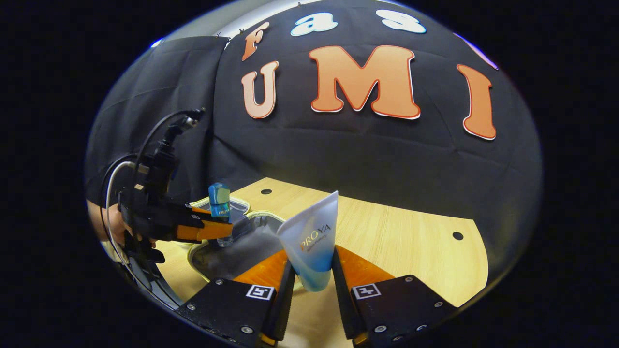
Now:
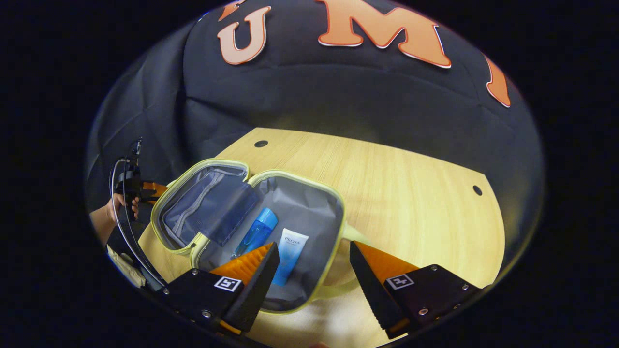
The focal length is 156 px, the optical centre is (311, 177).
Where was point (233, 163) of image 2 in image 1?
[240, 201]
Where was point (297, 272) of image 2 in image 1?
hidden
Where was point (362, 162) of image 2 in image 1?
[342, 214]
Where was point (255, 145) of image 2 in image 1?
[261, 191]
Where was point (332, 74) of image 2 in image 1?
[323, 140]
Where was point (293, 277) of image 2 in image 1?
hidden
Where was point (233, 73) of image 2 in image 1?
[251, 125]
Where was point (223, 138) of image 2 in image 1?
[237, 180]
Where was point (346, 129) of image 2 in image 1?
[334, 187]
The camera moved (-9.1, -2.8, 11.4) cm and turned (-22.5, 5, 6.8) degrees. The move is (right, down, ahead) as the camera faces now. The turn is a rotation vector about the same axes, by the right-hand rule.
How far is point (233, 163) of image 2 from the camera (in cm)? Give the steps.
Match in image 1: (240, 201)
Lens distortion: too large to triangulate
Estimated depth: about 37.3 cm
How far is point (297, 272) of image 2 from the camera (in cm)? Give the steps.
Match in image 1: hidden, so can't triangulate
Estimated depth: about 22.5 cm
